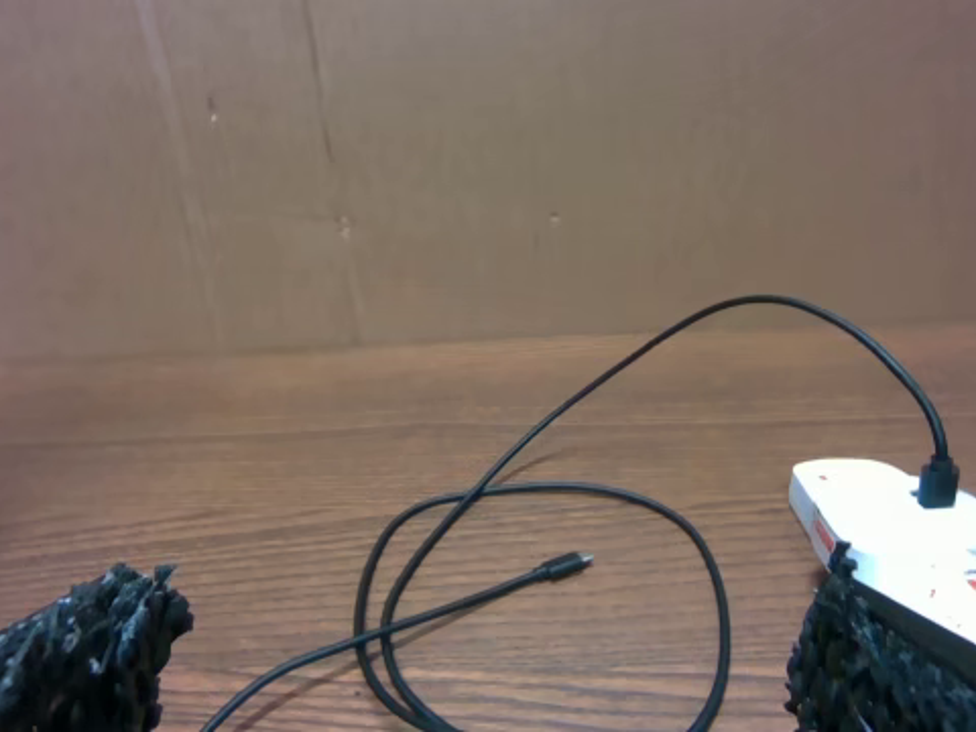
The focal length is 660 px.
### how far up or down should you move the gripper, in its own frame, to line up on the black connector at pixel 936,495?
4 inches down

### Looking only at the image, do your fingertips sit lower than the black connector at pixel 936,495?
yes

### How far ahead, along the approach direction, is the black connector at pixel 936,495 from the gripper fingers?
around 6 inches

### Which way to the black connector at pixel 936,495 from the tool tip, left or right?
right

